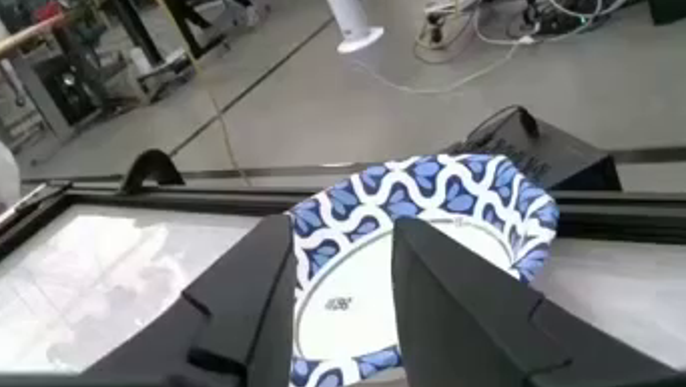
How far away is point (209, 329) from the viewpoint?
0.07 meters

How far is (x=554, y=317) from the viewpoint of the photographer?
72 millimetres

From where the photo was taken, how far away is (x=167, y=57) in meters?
4.19

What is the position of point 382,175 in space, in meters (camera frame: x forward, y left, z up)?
(0.302, -0.017, 0.009)

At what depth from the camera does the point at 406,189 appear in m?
0.30

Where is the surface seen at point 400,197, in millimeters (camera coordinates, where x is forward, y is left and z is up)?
(304, -25, -1)

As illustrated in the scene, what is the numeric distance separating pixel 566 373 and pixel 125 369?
39 mm

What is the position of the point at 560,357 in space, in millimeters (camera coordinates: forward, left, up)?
(64, -20, -15)

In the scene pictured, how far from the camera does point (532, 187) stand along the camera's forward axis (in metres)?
0.31

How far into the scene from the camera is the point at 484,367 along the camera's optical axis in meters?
0.07

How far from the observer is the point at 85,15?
390.4 centimetres

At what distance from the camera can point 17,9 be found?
3.98 metres

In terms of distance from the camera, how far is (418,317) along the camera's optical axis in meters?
0.09
